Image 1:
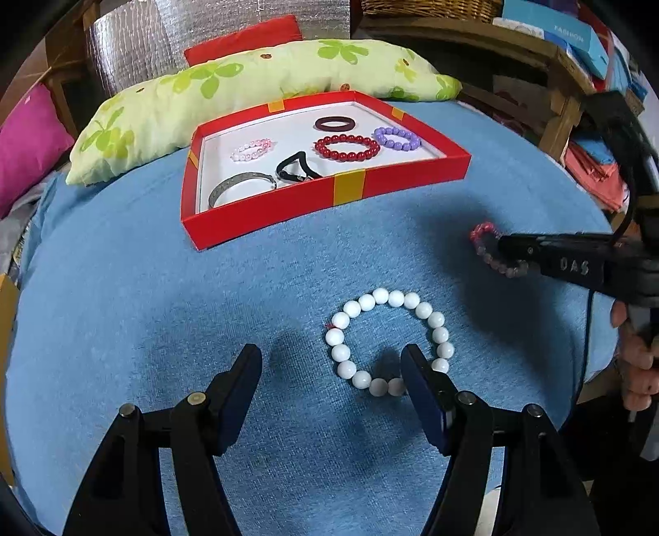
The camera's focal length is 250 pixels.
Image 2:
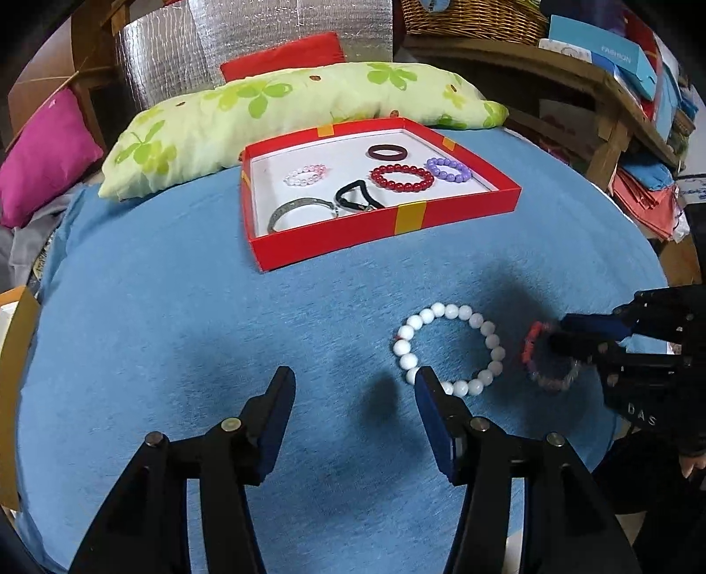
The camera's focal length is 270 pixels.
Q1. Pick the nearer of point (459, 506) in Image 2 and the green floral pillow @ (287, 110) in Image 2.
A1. point (459, 506) in Image 2

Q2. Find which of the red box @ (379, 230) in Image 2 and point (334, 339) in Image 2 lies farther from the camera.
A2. the red box @ (379, 230) in Image 2

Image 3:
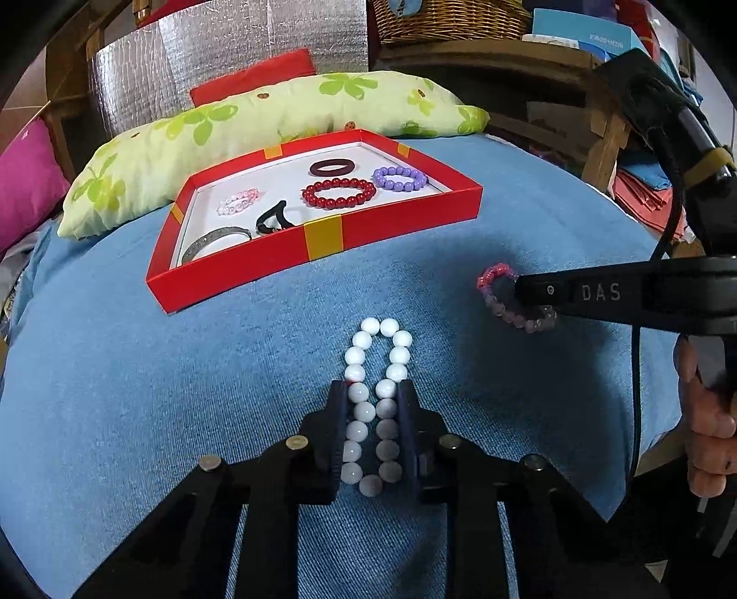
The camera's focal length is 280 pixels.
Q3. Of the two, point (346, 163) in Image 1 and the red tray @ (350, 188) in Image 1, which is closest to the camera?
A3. the red tray @ (350, 188) in Image 1

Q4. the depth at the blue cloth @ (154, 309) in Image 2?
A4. 19.2cm

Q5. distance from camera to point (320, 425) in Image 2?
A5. 13.7cm

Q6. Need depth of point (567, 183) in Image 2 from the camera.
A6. 31.0cm

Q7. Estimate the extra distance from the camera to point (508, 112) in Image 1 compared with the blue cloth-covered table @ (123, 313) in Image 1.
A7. 34.0cm

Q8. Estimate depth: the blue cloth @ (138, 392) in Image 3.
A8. 12.7cm

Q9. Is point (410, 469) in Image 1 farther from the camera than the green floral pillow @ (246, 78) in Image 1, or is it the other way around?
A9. the green floral pillow @ (246, 78) in Image 1

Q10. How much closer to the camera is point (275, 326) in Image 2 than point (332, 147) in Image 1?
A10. 7.5cm

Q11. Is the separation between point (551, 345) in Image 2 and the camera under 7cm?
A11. no

